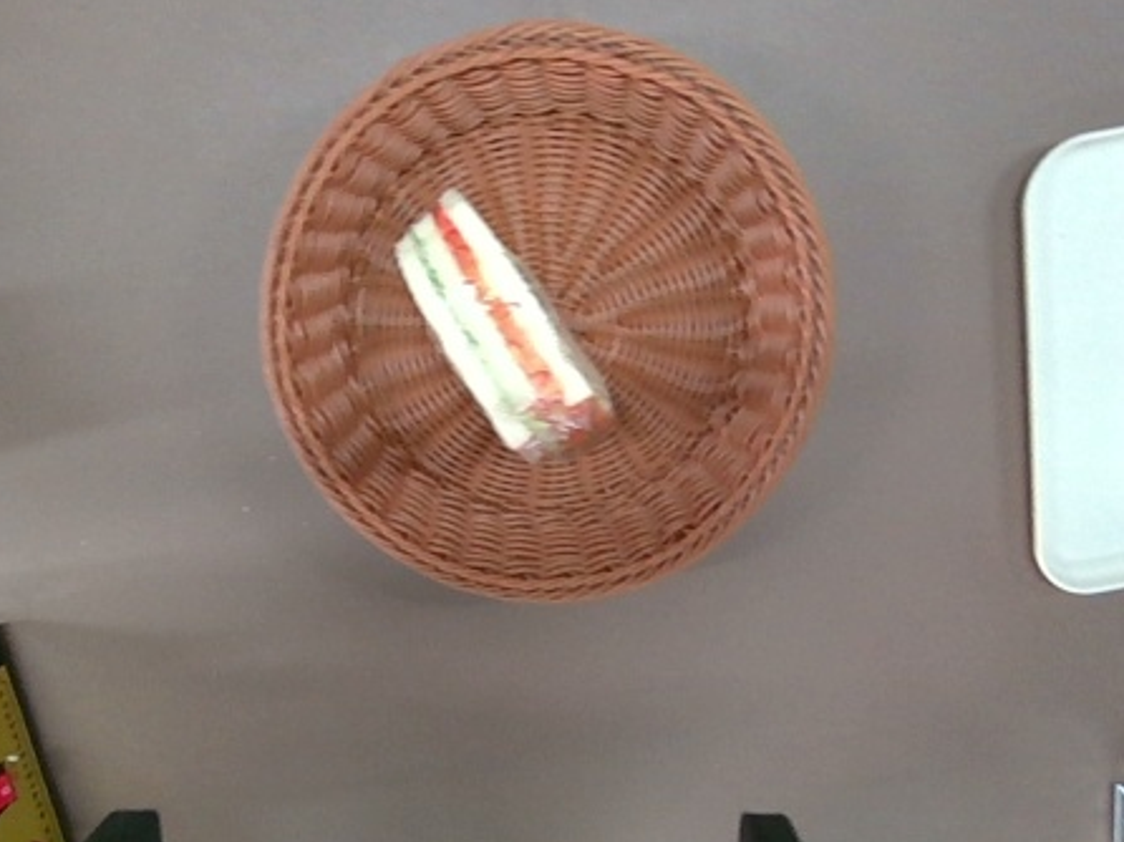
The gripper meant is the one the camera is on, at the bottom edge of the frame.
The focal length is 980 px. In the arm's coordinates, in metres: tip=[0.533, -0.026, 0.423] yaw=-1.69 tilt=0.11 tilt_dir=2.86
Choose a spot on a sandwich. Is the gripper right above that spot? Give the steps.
Sandwich: at (495, 326)
Going straight down, the gripper lands at: (517, 410)
Error right in the image ≈ -0.008 m
Error up in the image ≈ 0.056 m
Image right, in the arm's axes = (cos(yaw), sin(yaw)) = (cos(-1.69), sin(-1.69)) = (-0.119, -0.993)
Image up, in the arm's axes = (-sin(yaw), cos(yaw)) = (0.993, -0.119)
Move = error right × image right + error up × image up = -0.008 × (-0.119, -0.993) + 0.056 × (0.993, -0.119) = (0.057, 0.001) m
Goal = tip + move = (0.533, -0.026) + (0.057, 0.001) = (0.590, -0.025) m
Distance to move = √(0.057² + 0.001²) = 0.057 m
Lined up (within 0.02 m)? 0.057 ≥ 0.02, so no
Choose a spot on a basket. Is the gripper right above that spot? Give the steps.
Basket: at (727, 437)
Going straight down, the gripper lands at: (517, 410)
Error right in the image ≈ 0.117 m
Error up in the image ≈ -0.011 m
Image right, in the arm's axes = (cos(yaw), sin(yaw)) = (cos(-1.69), sin(-1.69)) = (-0.119, -0.993)
Image up, in the arm's axes = (-sin(yaw), cos(yaw)) = (0.993, -0.119)
Move = error right × image right + error up × image up = 0.117 × (-0.119, -0.993) + (-0.011) × (0.993, -0.119) = (-0.025, -0.115) m
Goal = tip + move = (0.533, -0.026) + (-0.025, -0.115) = (0.508, -0.141) m
Distance to move = √((-0.025)² + (-0.115)²) = 0.118 m
Lined up (within 0.02 m)? 0.118 ≥ 0.02, so no
